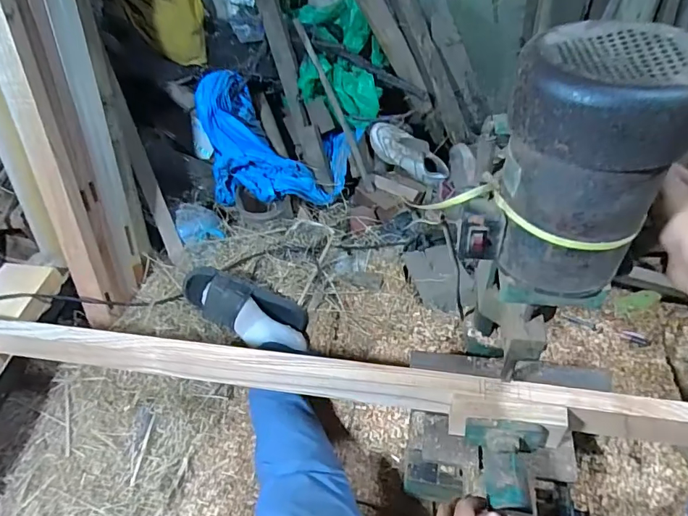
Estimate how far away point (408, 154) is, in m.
1.282
